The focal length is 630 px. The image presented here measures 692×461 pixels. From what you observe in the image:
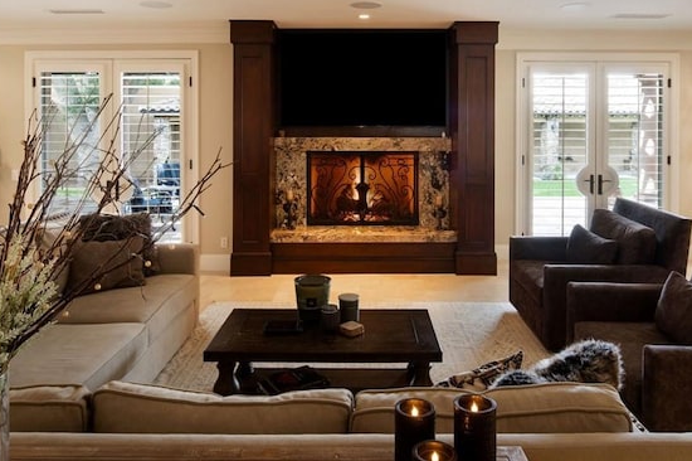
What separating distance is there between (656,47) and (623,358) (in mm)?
5525

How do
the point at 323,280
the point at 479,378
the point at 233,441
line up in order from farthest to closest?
the point at 323,280, the point at 479,378, the point at 233,441

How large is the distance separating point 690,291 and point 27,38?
7008 mm

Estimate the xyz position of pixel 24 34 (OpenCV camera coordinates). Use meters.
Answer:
(-3.55, -2.16, 7.01)

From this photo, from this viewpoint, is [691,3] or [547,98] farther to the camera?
[547,98]

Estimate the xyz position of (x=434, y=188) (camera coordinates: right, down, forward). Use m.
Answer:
(1.01, -0.48, 7.11)

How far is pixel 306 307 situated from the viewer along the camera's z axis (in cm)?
345

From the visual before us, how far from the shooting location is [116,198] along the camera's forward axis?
3.62 feet

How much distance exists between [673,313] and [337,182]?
4684 mm

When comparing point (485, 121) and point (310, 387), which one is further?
point (485, 121)

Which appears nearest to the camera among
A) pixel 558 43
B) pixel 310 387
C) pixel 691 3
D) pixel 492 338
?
pixel 310 387

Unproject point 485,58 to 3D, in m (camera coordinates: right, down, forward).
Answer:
(1.47, -1.82, 6.59)

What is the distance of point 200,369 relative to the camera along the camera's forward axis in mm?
3854

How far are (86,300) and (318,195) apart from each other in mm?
3872

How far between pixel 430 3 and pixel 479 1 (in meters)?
0.45

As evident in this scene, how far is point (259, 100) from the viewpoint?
21.8 ft

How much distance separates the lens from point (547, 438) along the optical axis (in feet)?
4.13

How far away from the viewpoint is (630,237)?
4105 mm

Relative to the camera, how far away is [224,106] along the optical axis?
6983mm

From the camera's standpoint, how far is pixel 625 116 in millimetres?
7120

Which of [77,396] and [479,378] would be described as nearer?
[77,396]

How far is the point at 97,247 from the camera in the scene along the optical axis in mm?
3959

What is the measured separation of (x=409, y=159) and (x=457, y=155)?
2.07ft
